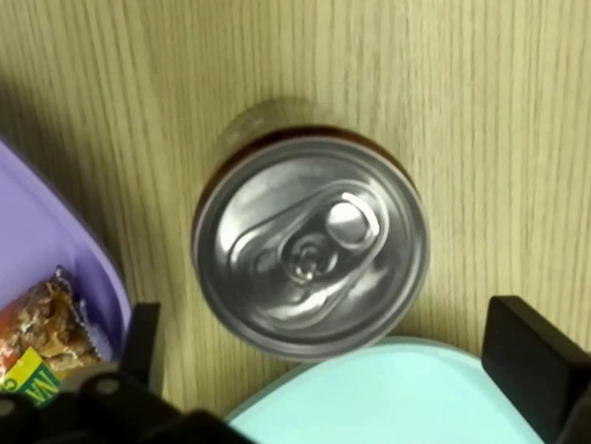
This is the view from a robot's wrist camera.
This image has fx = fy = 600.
Prompt: In the real world, how wide is the lid at <309, 255>?
Response: 0.053 m

